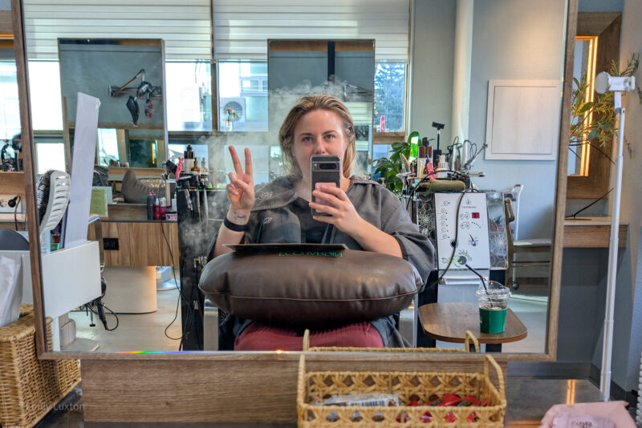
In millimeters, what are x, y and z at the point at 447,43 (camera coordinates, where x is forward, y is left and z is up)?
(874, -262, 353)

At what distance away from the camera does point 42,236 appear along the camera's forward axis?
2.94 ft

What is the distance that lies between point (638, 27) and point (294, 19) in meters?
0.85

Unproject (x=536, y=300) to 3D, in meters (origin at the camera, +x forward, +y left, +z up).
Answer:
(0.91, -0.47, -0.19)

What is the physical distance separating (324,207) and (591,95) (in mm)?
661

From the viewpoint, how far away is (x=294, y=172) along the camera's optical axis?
34.1 inches

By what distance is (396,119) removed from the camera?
883mm

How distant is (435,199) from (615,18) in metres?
0.73

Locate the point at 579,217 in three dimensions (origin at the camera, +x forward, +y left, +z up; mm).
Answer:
(1036, -635, -9)

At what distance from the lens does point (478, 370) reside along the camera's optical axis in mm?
855

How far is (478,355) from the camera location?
856mm

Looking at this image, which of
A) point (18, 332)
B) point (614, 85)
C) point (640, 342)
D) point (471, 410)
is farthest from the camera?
point (640, 342)

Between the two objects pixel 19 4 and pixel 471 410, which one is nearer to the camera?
pixel 471 410

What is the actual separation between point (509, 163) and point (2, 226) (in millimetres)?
1122

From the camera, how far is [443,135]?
2.92 ft

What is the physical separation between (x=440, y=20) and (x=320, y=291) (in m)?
0.61

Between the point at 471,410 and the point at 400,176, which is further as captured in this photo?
the point at 400,176

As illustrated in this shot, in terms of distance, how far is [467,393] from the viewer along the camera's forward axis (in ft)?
2.73

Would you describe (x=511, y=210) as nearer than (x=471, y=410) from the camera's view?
No

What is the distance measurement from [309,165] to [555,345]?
65 cm

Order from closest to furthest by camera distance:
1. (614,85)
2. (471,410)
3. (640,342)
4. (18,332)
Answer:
(471,410), (18,332), (614,85), (640,342)

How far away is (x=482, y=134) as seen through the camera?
0.89m

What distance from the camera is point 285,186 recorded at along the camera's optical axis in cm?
87
